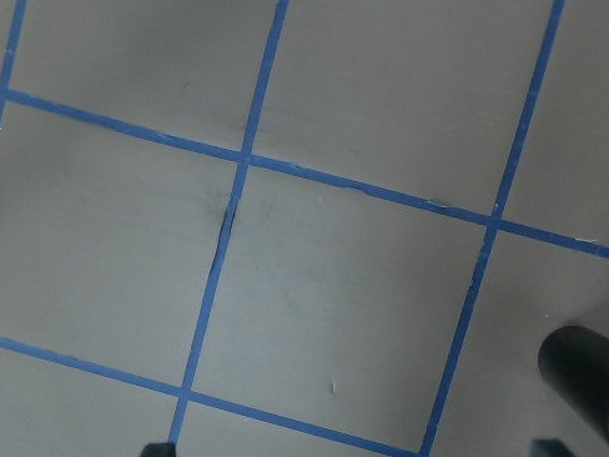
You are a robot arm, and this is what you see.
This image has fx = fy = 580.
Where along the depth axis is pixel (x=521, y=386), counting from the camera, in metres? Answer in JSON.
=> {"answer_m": 0.54}
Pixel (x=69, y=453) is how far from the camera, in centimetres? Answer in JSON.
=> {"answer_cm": 57}
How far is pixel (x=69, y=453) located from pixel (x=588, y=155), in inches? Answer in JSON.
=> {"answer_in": 23}
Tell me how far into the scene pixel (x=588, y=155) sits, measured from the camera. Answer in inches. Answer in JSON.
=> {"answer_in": 21}
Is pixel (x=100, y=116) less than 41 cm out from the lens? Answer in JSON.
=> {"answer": false}
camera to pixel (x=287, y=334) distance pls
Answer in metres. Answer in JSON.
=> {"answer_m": 0.55}
